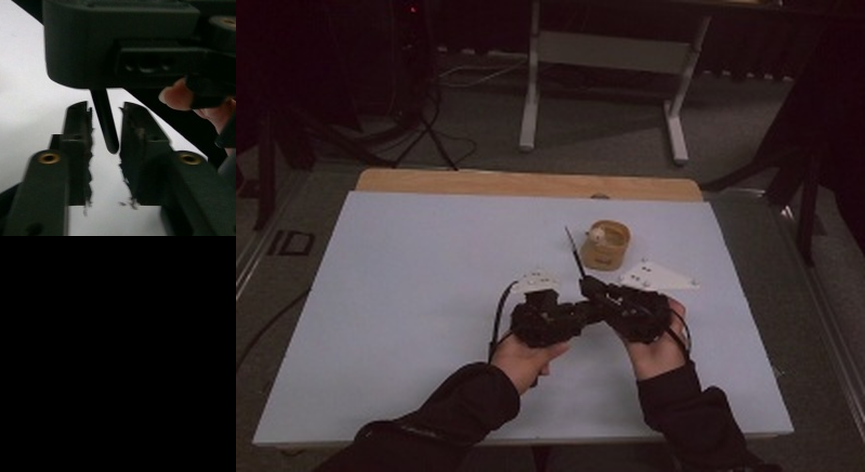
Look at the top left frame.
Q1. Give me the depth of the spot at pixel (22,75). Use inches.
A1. 12.0 in

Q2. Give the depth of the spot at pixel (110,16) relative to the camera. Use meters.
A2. 0.048 m

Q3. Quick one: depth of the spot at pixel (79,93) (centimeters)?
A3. 34.8 cm

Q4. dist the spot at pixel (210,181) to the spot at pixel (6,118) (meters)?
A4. 0.220 m

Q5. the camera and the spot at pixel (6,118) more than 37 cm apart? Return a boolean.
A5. False

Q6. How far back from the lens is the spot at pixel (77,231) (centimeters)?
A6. 20.0 cm

